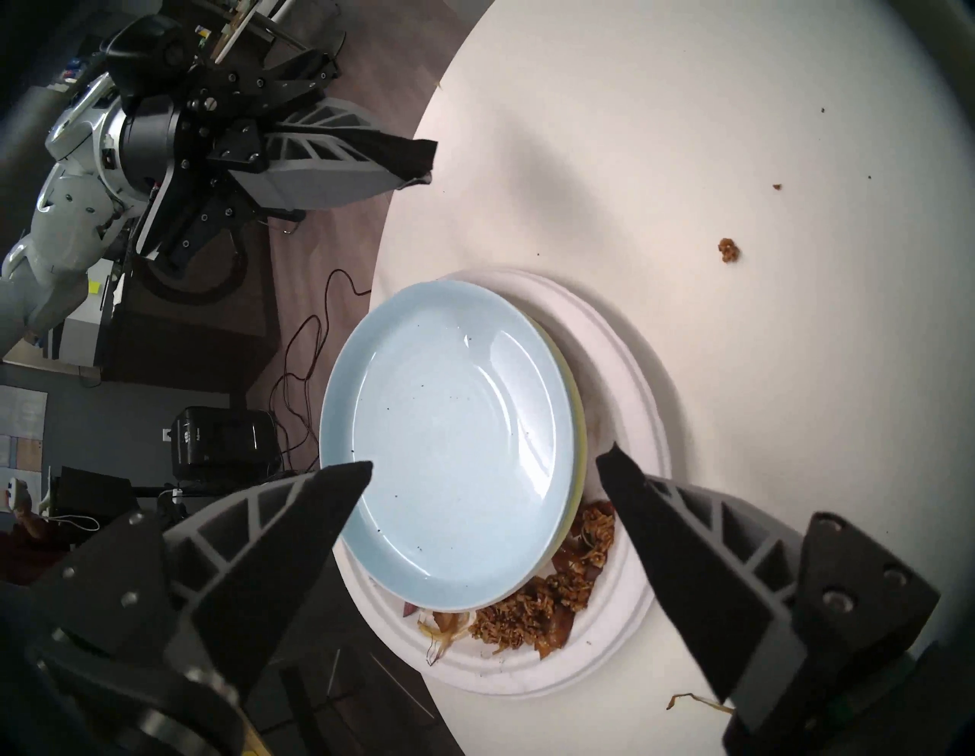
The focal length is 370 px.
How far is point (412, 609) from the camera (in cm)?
23.6
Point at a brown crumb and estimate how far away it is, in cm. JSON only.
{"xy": [729, 250], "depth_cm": 16.4}
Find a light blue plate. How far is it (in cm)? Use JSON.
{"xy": [448, 392], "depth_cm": 23.5}
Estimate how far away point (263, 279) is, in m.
2.215
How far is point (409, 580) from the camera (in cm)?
21.2
